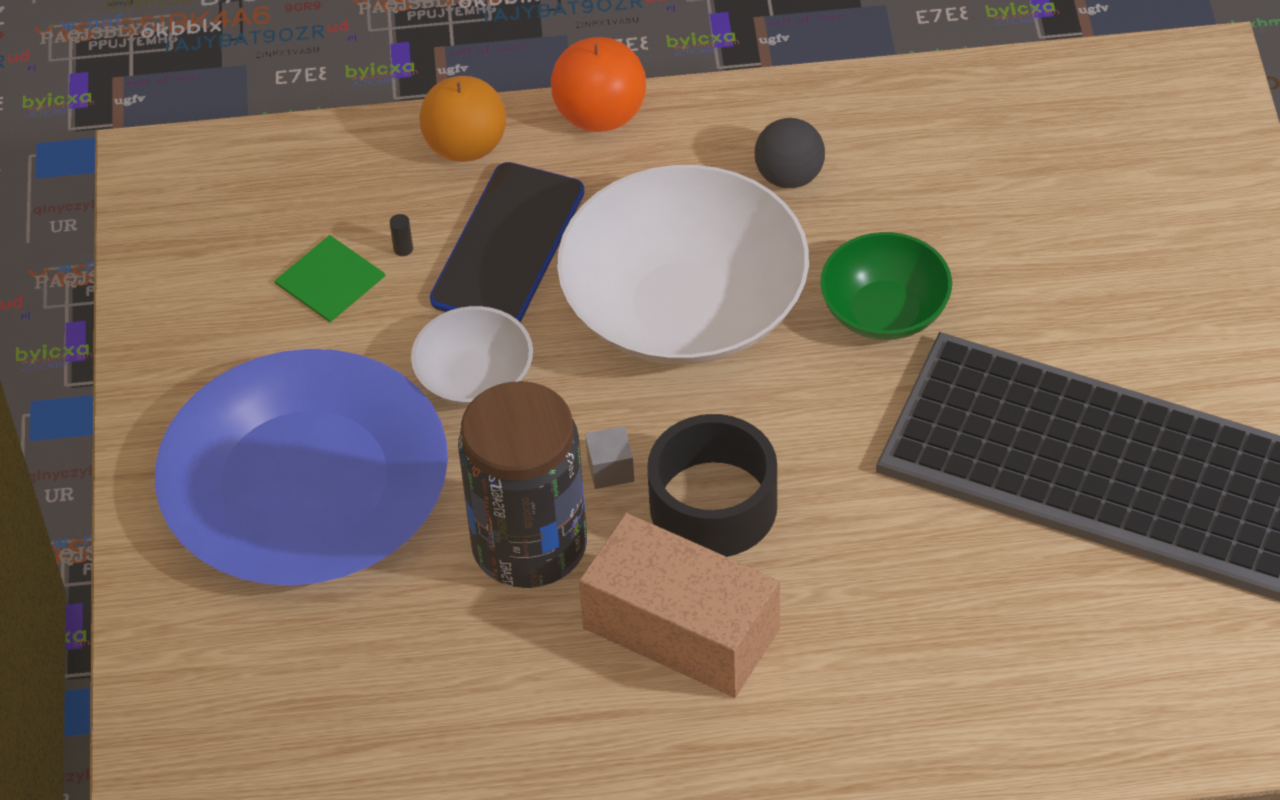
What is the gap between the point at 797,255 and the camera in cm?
241.9

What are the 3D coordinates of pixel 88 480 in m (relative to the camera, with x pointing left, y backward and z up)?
(0.531, -3.165, -0.077)

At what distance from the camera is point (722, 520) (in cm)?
227.2

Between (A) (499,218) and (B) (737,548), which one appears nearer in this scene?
(B) (737,548)

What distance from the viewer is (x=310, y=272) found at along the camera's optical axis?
2.475 metres

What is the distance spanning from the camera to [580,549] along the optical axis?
2.294 m

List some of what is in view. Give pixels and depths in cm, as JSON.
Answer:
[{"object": "box", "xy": [680, 604], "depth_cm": 221.3}]

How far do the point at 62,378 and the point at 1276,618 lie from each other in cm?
141.7

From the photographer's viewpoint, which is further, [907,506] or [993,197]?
[993,197]

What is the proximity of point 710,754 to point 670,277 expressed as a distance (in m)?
0.414

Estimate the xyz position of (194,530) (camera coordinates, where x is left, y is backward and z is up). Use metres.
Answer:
(0.314, -2.319, -0.092)

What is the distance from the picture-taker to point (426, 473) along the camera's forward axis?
2.342 m

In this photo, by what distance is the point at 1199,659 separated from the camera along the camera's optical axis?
7.357ft

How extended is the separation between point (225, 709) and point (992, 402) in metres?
0.587

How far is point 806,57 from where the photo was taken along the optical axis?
347.0cm

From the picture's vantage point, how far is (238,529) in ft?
7.648

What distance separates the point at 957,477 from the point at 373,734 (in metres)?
0.451
